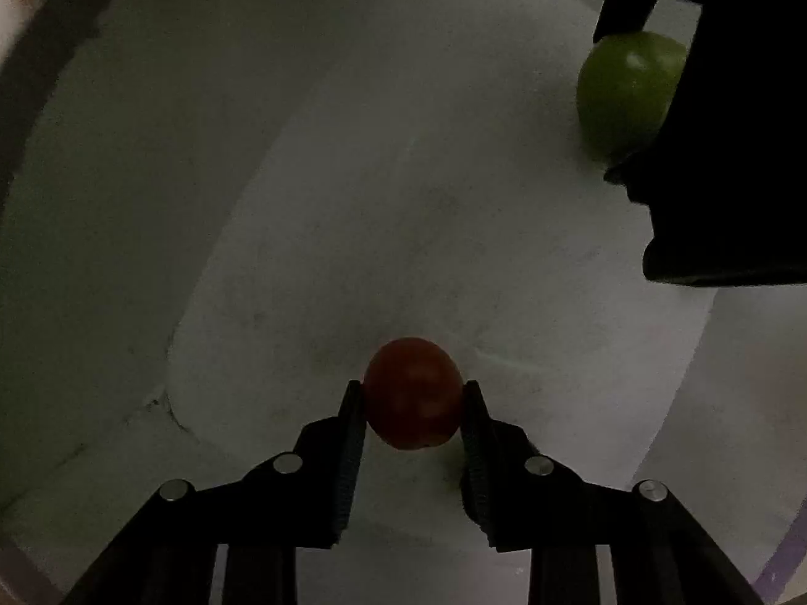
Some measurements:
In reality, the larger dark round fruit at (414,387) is 3 cm wide.
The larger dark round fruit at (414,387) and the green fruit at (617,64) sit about 16 cm from each other.
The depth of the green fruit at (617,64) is 12 cm.
